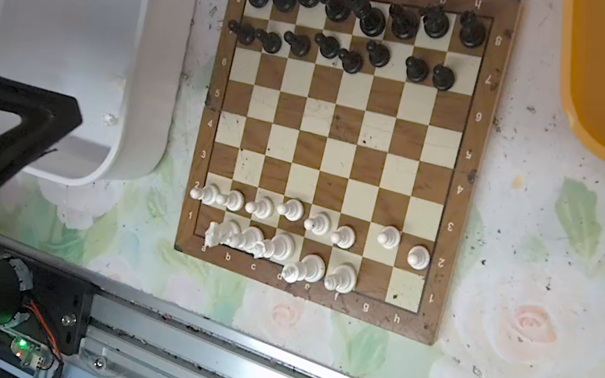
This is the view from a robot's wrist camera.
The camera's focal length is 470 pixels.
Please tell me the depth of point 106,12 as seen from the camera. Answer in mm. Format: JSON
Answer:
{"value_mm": 506}
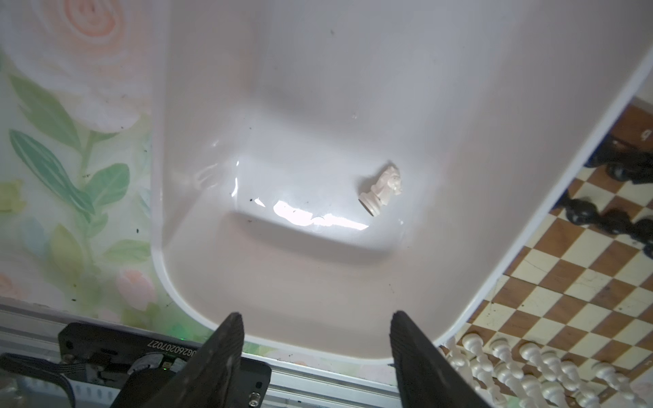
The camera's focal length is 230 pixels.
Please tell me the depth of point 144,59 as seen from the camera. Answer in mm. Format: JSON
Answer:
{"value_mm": 136}
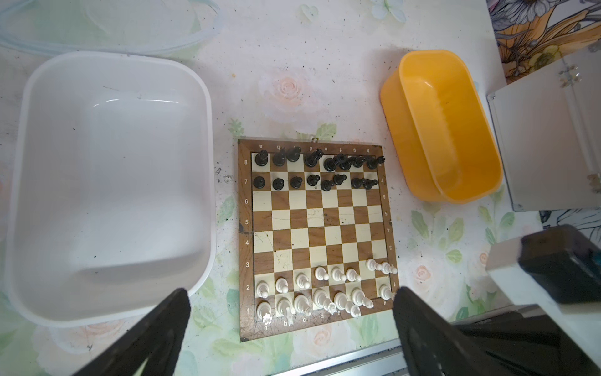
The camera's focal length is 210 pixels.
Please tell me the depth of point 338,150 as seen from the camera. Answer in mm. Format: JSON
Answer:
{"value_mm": 339}
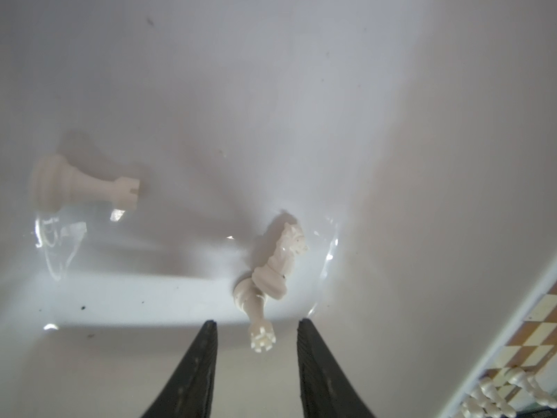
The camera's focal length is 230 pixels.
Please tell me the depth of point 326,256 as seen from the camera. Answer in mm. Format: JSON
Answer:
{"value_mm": 126}
